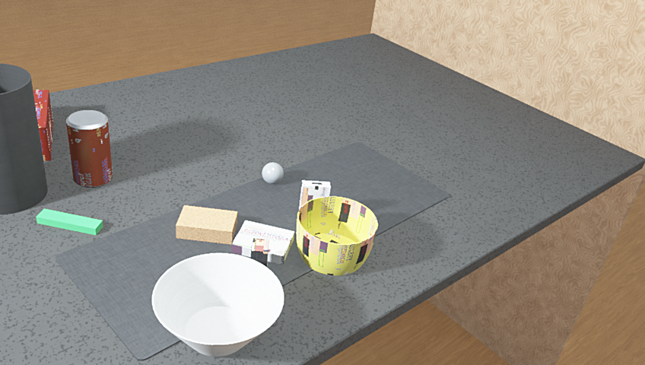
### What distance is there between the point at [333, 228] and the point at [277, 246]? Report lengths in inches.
4.5

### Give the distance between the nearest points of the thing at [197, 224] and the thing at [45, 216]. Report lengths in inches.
4.7

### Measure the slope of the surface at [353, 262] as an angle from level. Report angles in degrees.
80

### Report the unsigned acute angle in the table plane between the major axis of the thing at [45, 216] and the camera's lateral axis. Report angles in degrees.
10

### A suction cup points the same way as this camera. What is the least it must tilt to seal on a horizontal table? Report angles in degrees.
58

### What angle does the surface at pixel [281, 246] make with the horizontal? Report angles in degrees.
0

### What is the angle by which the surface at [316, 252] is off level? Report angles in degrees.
86

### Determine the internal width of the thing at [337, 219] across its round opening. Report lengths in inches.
4.8

